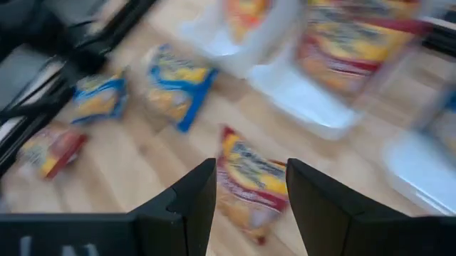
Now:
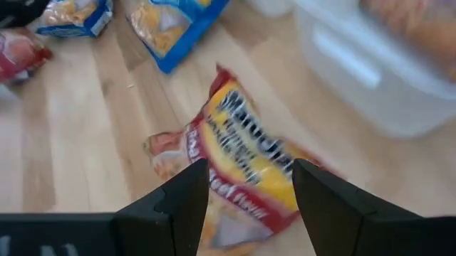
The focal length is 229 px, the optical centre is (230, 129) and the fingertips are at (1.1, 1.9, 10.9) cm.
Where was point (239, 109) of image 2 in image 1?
[244, 150]
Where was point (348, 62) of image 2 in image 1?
[293, 115]
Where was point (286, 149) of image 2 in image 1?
[277, 166]
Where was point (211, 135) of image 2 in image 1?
[232, 168]
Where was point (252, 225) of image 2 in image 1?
[268, 210]
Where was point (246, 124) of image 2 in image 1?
[250, 158]
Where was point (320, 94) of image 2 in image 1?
[288, 126]
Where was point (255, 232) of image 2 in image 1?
[271, 214]
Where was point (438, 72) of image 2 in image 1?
[347, 104]
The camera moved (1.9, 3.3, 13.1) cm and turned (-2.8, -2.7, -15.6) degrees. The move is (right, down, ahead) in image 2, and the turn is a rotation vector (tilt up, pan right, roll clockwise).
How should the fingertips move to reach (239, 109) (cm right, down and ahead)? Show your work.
In image 1: (244, 150)
Lens distortion: small
With the camera's turn undone = (244, 150) rotated by (2.8, 2.7, 15.6) degrees = (250, 143)
Disparity in y = 143 - 109 = 34 px
Pixels from centre = 143 - 129 = 14 px
Depth = (focal length × move down - pixels from centre × move ahead) / disparity = (229 × 3.3 - 14 × 13.1) / 34 = (755.7 - 183.4) / 34 = 572.3 / 34 = 16.8 cm
Right of the camera = (x - centre x) × depth / focal length = (239 - 230) × 16.8 / 229 = 0.7 cm
Down from the camera = (y - centre y) × depth / focal length = (109 - 129) × 16.8 / 229 = -1.5 cm
Offset = (right, down, depth) - fingertips = (0.7, -1.5, 16.8) - (1.1, 1.9, 10.9) = (-0.4, -3.4, 5.9) cm
Between the fingers? no
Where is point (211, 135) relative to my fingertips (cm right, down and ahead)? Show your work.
In image 1: (232, 168)
Lens distortion: small
With the camera's turn undone = (232, 168) rotated by (2.8, 2.7, 15.6) degrees = (234, 157)
Disparity in x = 234 - 211 = 23 px
Pixels from centre = 234 - 230 = 4 px
Depth = (focal length × move right - pixels from centre × move ahead) / disparity = (229 × 1.9 - 4 × 13.1) / 23 = (435.1 - 52.4) / 23 = 382.7 / 23 = 16.6 cm
Right of the camera = (x - centre x) × depth / focal length = (211 - 230) × 16.6 / 229 = -1.4 cm
Down from the camera = (y - centre y) × depth / focal length = (135 - 129) × 16.6 / 229 = 0.4 cm
Offset = (right, down, depth) - fingertips = (-1.4, 0.4, 16.6) - (1.1, 1.9, 10.9) = (-2.5, -1.5, 5.7) cm
Between the fingers? no
